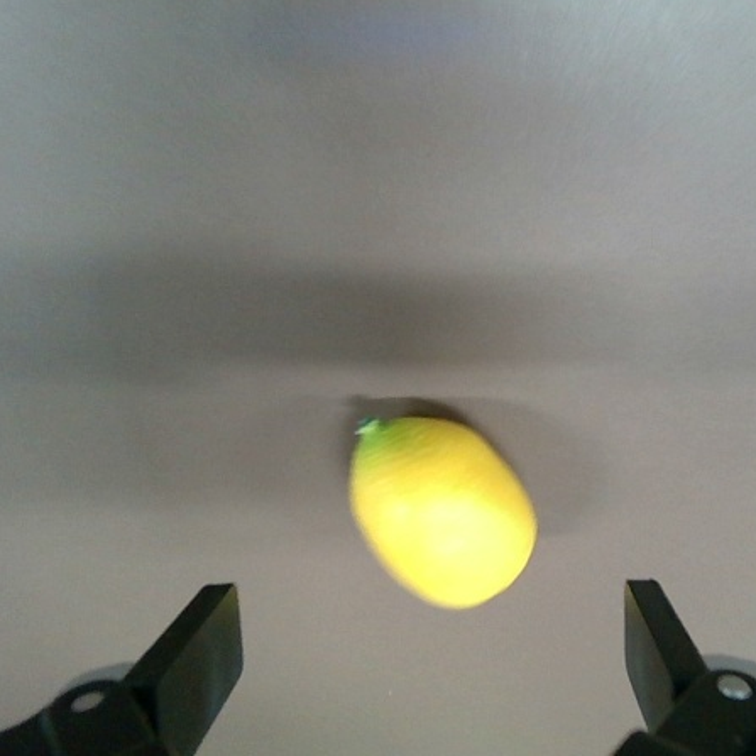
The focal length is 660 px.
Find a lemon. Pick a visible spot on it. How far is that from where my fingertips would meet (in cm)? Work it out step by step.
Where the fingertips would meet: pixel (434, 591), depth ≈ 16.4 cm
Lemon: pixel (442, 509), depth ≈ 23.3 cm
Ahead = object depth − fingertip depth = 23.3 − 16.4 = 6.9 cm
Right of the fingertips ≈ -0.2 cm
Down from the fingertips ≈ -0.4 cm
Total distance = √(ahead² + right² + down²) = √(6.9² + (-0.2)² + (-0.4)²) = 6.9 cm
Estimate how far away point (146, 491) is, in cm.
27.8
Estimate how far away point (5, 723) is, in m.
0.355
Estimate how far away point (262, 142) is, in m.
0.209
